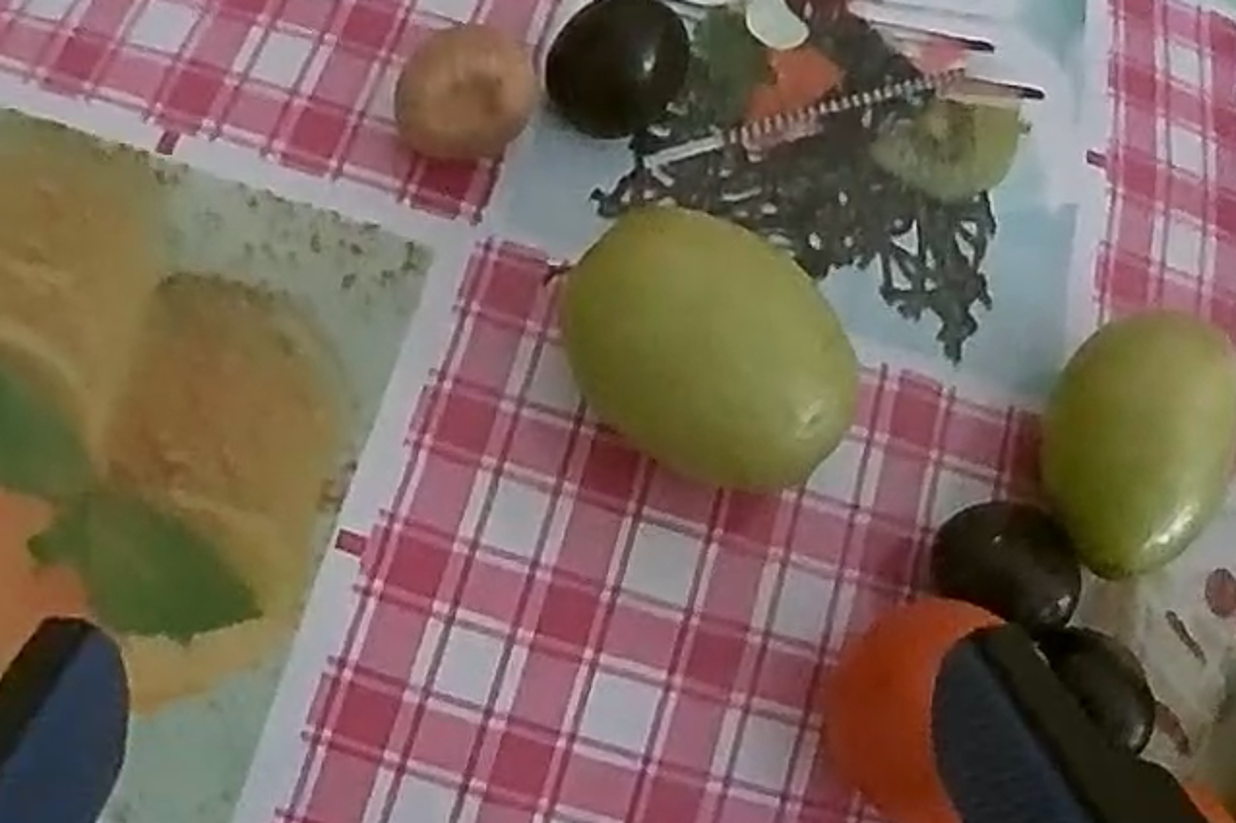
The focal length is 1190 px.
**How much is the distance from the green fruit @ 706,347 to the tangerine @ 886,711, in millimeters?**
63 millimeters

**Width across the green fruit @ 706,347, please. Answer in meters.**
0.05 meters

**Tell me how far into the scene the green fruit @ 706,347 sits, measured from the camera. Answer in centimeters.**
18 centimeters

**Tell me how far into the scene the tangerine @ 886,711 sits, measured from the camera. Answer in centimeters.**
17 centimeters

